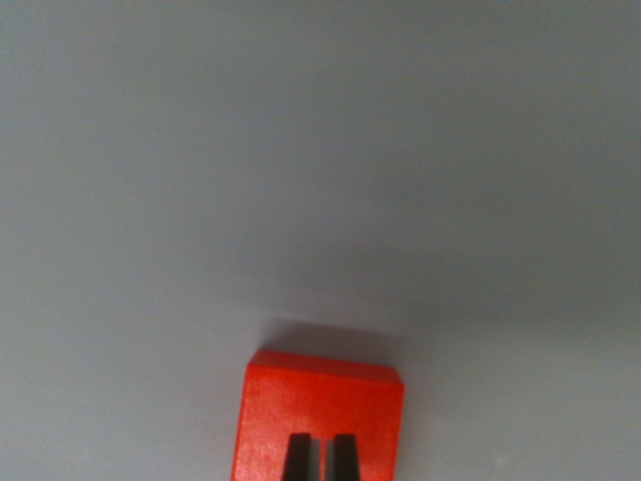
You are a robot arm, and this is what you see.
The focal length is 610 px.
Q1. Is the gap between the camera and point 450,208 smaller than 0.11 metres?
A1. No

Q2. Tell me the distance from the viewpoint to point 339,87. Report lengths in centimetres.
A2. Looks like 18.6 centimetres.

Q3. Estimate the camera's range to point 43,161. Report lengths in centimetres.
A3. Its depth is about 18.7 centimetres.

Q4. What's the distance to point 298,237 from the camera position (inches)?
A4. It's roughly 7.4 inches from the lens.

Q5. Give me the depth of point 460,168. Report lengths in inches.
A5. 7.3 inches from the camera.

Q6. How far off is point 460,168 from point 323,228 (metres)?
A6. Just about 0.046 metres.

